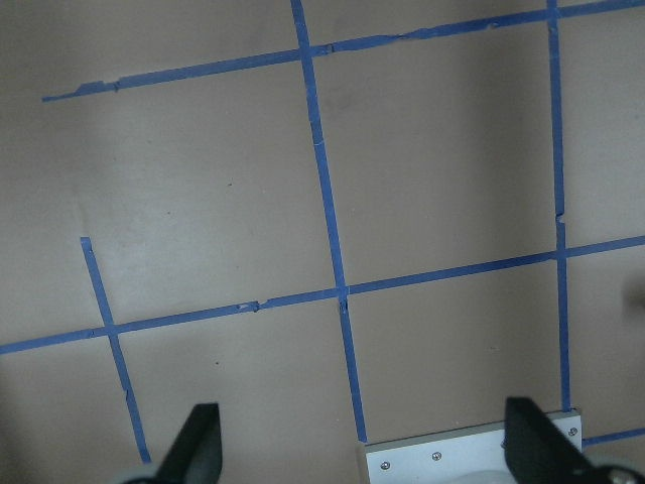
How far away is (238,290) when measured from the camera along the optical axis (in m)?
0.494

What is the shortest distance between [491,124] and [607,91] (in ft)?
0.396

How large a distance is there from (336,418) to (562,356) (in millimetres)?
268

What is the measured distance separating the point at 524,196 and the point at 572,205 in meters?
0.054

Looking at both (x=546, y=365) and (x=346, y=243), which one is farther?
(x=546, y=365)

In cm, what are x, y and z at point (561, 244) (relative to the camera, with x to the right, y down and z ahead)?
(25.4, 0.3, 50.2)

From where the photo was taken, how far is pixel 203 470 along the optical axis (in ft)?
0.415

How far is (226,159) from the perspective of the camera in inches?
18.19

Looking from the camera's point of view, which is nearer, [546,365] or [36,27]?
[36,27]

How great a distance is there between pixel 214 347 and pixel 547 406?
0.390 m

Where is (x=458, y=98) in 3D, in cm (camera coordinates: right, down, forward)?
(13.1, -14.1, 46.1)

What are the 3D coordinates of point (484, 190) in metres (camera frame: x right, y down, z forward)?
(0.164, -0.054, 0.483)

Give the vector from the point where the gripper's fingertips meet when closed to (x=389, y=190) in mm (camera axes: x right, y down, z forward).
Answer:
(54, -111, 318)

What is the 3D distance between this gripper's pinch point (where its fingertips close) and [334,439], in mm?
418

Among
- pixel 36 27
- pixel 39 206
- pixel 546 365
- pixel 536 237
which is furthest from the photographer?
pixel 546 365

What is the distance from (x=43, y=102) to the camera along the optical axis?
44.0 centimetres

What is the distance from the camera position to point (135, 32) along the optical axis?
43.0cm

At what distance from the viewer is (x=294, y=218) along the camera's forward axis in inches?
18.87

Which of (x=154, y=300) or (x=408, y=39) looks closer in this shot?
(x=408, y=39)

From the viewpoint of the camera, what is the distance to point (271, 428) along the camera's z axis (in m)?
0.534

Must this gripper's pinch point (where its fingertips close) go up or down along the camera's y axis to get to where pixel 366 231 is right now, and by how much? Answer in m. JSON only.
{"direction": "up", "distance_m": 0.069}

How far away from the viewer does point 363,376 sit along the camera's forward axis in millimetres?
525

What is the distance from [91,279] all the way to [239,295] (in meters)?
0.152

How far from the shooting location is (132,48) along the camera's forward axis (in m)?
0.433

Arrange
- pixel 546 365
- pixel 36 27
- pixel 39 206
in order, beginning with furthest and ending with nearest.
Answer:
pixel 546 365 > pixel 39 206 > pixel 36 27

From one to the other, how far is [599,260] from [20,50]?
2.018ft

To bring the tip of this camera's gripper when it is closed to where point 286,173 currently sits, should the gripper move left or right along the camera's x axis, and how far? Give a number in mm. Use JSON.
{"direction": "left", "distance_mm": 50}
